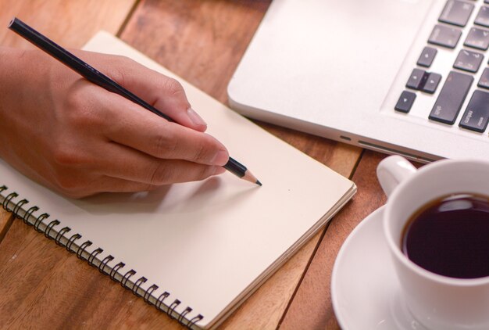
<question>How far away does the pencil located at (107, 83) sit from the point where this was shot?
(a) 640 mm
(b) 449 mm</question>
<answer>a</answer>
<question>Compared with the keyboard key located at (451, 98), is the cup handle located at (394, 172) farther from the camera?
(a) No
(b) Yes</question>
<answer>a</answer>
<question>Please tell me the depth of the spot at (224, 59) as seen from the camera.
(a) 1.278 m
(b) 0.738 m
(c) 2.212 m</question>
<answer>b</answer>
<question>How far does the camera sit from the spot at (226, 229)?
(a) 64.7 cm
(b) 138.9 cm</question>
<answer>a</answer>
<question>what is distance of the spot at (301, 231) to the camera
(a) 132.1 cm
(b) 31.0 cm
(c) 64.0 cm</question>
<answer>c</answer>
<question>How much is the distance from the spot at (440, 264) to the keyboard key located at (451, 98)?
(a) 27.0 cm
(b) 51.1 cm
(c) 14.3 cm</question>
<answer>c</answer>
